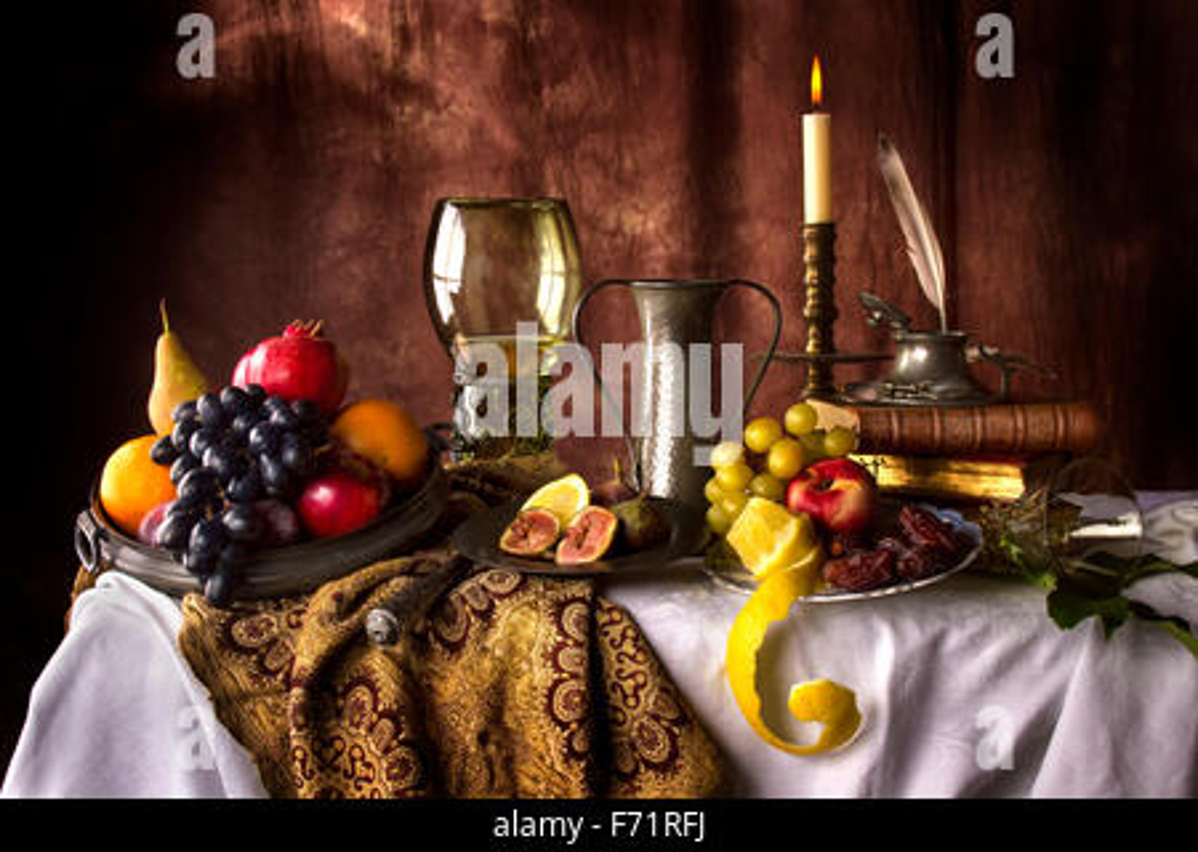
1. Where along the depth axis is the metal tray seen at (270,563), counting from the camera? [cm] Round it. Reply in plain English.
The metal tray seen at (270,563) has a depth from the camera of 130 centimetres.
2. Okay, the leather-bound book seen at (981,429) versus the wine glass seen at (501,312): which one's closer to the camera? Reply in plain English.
Comparing the leather-bound book seen at (981,429) with the wine glass seen at (501,312), the nearer to the camera is the leather-bound book.
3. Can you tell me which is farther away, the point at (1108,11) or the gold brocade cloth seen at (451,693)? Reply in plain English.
Between the point at (1108,11) and the gold brocade cloth seen at (451,693), the more distant from the lens is the point at (1108,11).
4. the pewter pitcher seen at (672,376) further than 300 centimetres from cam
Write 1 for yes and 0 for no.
0
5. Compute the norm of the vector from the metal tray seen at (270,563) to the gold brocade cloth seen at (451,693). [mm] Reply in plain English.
The segment joining the metal tray seen at (270,563) and the gold brocade cloth seen at (451,693) has a length of 180 millimetres.
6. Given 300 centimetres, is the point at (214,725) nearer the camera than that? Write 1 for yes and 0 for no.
1
